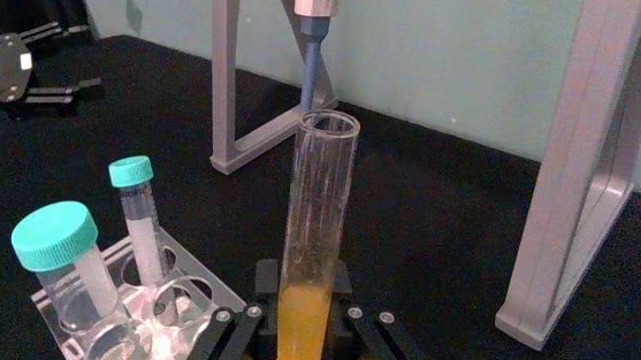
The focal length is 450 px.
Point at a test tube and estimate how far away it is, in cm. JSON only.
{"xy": [318, 259], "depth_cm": 13.2}
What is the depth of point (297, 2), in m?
0.285
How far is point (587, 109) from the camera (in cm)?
20.4
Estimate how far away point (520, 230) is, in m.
0.326
